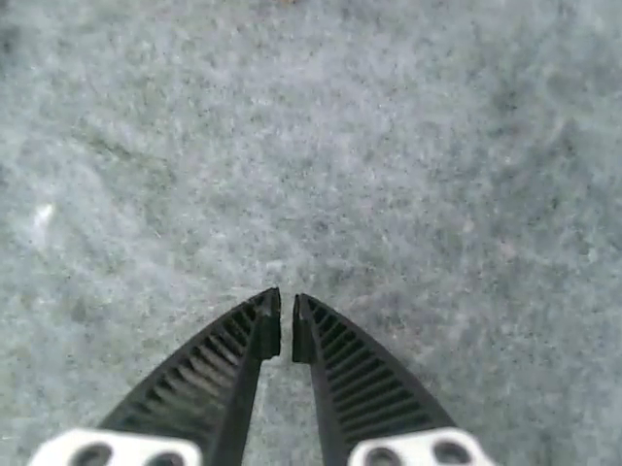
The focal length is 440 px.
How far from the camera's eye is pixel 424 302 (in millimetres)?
137

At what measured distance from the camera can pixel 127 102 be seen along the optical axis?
14.4cm

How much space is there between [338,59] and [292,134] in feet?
0.099

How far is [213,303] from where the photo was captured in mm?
136

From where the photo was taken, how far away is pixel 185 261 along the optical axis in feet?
0.450

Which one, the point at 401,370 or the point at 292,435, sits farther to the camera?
the point at 292,435

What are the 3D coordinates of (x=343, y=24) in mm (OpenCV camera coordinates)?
(8, -71, 149)

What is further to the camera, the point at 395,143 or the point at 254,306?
the point at 395,143

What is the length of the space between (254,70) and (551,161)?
10.2 cm

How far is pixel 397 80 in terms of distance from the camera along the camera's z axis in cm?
14.6

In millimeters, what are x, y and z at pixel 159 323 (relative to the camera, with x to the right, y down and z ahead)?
(-49, 28, 135)

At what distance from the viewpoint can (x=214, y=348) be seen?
103 millimetres

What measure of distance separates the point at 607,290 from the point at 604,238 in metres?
0.016

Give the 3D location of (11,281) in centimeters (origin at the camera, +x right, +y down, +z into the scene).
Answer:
(-9.5, 1.5, 13.5)

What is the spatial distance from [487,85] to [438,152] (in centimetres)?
2.8

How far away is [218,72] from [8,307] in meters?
0.099

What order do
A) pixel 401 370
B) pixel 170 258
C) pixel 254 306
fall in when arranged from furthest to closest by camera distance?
pixel 170 258, pixel 254 306, pixel 401 370

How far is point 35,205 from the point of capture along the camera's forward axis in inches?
5.43

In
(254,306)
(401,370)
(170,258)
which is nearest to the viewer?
(401,370)

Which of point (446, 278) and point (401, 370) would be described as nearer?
point (401, 370)

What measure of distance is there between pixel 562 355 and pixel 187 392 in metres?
0.111

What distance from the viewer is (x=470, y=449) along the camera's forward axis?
7.3cm

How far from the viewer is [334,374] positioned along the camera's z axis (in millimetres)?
97
